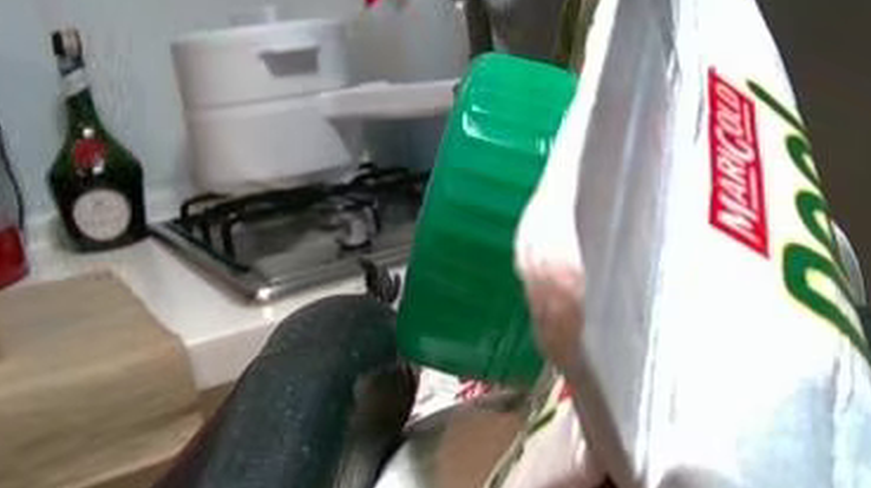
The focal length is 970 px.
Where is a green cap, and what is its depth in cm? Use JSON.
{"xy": [466, 324], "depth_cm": 8.2}
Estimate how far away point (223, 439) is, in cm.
6.9
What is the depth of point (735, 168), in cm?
7.1
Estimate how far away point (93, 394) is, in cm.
61.9
